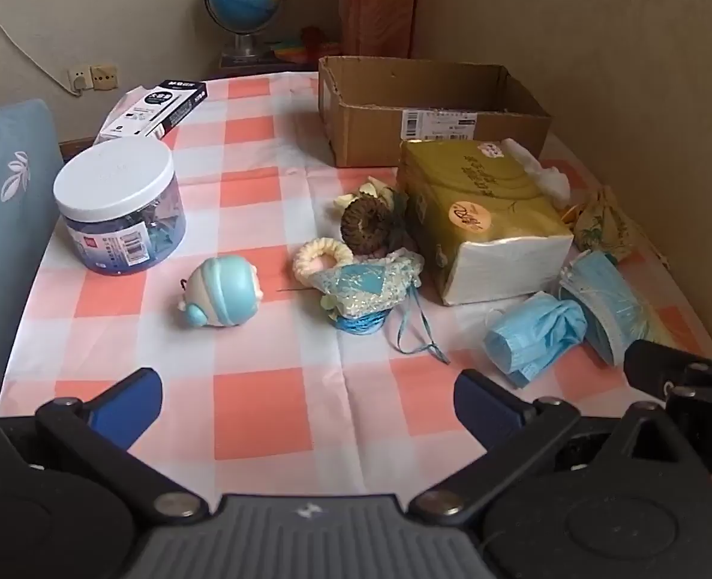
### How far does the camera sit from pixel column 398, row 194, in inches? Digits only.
14.0

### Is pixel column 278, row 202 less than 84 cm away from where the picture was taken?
yes

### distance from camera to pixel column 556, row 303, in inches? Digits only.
11.1

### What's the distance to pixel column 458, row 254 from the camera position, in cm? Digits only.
28.0

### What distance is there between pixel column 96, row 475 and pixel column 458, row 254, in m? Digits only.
0.248

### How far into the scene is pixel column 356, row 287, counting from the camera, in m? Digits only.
0.283

